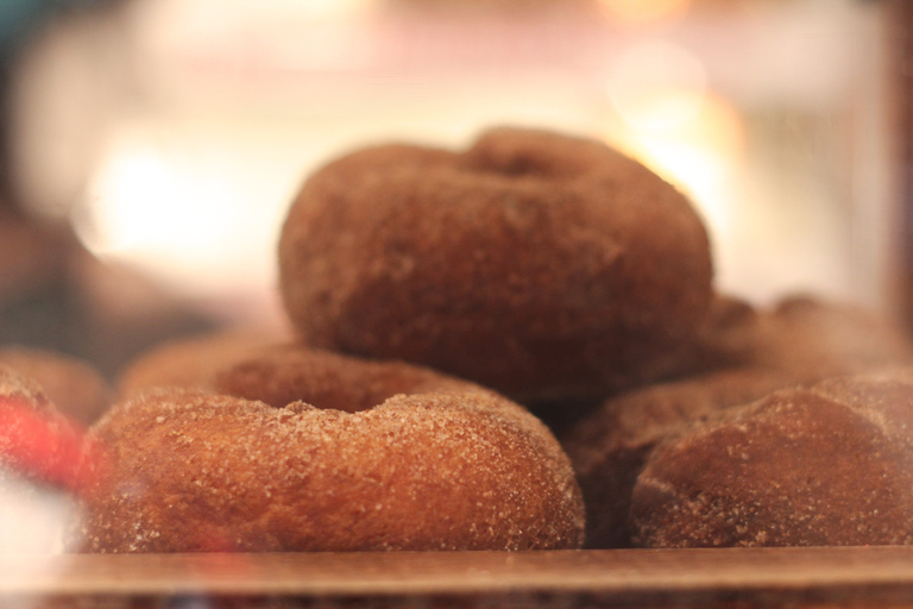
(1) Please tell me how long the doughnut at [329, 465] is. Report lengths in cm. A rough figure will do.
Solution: 8
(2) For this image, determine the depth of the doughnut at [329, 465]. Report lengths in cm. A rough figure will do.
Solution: 22
